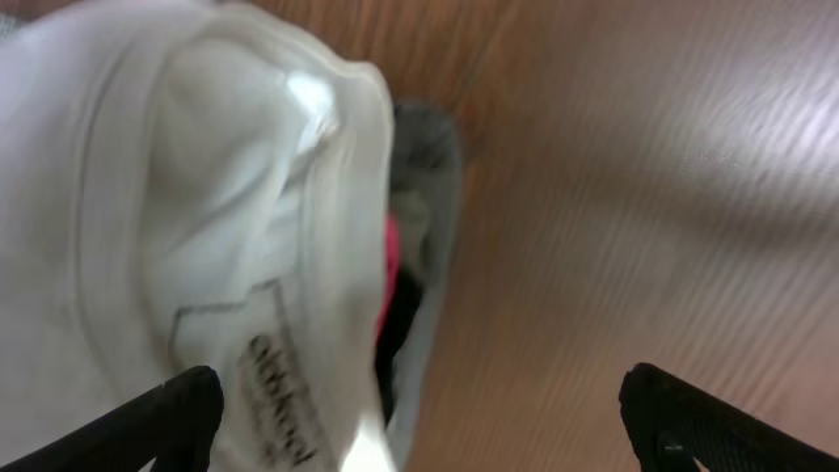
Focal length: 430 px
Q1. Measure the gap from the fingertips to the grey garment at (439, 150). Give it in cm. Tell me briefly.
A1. My estimate: 11.8 centimetres.

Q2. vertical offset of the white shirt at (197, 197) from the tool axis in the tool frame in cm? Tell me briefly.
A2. You need 2.4 centimetres up.

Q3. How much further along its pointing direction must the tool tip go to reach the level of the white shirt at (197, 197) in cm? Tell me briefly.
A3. Approx. 5.4 centimetres.

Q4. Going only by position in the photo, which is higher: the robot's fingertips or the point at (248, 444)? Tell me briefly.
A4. The robot's fingertips are higher in the photo.

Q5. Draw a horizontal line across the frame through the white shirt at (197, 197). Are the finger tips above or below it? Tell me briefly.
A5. The finger tips appear below the white shirt at (197, 197) in the frame.

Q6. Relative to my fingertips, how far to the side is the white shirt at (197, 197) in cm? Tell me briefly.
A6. Best guess: 7.0 centimetres to the left.

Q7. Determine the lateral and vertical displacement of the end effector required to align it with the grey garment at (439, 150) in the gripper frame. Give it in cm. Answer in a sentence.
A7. It's 0.8 centimetres to the right and 2.3 centimetres up in the gripper's frame.

